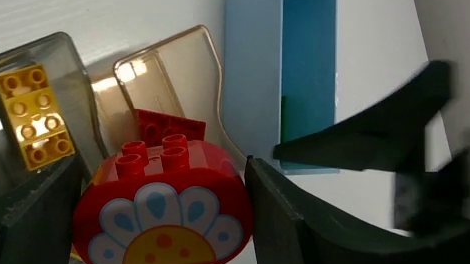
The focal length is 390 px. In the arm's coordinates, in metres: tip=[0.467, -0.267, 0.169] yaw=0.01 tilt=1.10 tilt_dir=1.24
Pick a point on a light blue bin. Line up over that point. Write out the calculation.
Light blue bin: at (280, 46)
Where the gripper would land: (163, 166)
Offset right in the image ~ 0.153 m
Offset up in the image ~ 0.093 m
Image right, in the arm's axes = (cos(yaw), sin(yaw)) = (cos(0.01), sin(0.01)) = (1.000, 0.010)
Image up, in the arm's axes = (-sin(yaw), cos(yaw)) = (-0.010, 1.000)
Move = offset right * image right + offset up * image up = 0.153 * (1.000, 0.010) + 0.093 * (-0.010, 1.000) = (0.152, 0.095) m
Target = tip + move = (0.467, -0.267) + (0.152, 0.095) = (0.619, -0.172) m
Distance to move = sqrt(0.152**2 + 0.095**2) = 0.179 m
Lined up before the move (within 0.02 m)? 0.179 >= 0.02, so no
